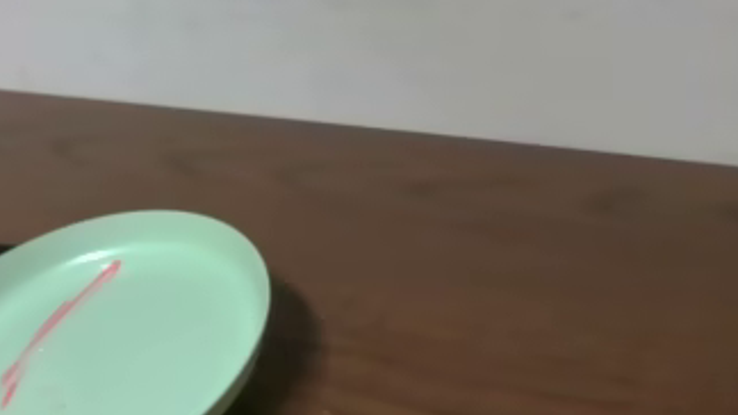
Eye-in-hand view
For this image, is the point at (260, 144) less than 120 cm away from the camera? Return a boolean.
true
For this image, is the point at (730, 201) less than 30 cm away from the camera? Return a boolean.
false
For this image, is the point at (415, 17) less than 40 cm away from the camera? Return a boolean.
false
For this image, is the point at (431, 190) less than 20 cm away from the camera? Return a boolean.
false
For this image, is the point at (734, 274) less than 20 cm away from the camera? Return a boolean.
false
